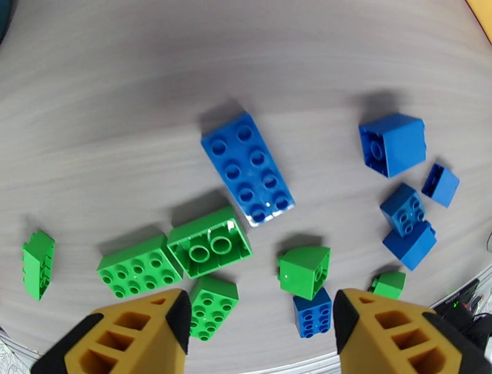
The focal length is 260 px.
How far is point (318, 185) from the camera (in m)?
0.18
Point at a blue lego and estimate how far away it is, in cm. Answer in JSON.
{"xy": [441, 183], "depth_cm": 18.7}
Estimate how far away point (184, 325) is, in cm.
8.2
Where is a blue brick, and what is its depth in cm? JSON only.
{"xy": [238, 152], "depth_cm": 14.4}
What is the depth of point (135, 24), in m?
0.12
